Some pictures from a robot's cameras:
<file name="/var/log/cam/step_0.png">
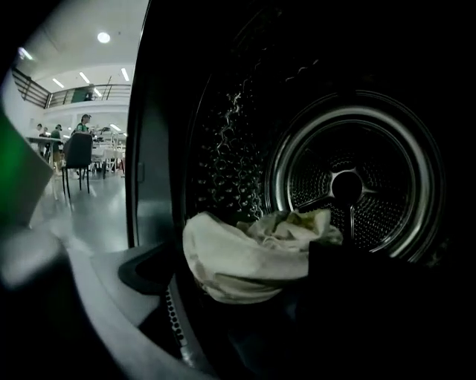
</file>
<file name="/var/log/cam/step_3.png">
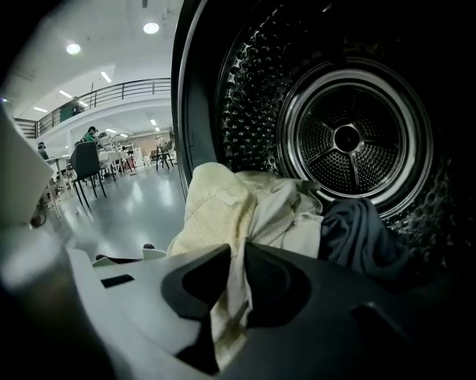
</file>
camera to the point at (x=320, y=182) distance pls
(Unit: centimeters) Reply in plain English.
41.2 cm from the camera.
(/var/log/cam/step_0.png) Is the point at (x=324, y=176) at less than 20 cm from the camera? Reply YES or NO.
NO
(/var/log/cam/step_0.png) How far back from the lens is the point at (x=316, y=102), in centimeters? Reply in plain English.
27.0 cm or so.
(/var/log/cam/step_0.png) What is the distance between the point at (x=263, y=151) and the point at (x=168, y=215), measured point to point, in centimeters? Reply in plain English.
Estimated: 36.9 cm.
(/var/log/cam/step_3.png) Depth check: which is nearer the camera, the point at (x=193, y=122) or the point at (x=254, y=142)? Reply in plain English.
The closer one is the point at (x=193, y=122).
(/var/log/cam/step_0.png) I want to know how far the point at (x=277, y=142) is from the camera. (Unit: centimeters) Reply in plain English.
The point at (x=277, y=142) sits about 39.0 cm away.
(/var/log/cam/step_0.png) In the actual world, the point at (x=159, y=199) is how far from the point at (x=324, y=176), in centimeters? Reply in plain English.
I get 44.3 cm.
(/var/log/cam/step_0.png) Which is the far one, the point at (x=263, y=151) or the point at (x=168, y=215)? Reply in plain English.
The point at (x=263, y=151).
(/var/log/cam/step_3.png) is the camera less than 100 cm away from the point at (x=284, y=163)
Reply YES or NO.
YES
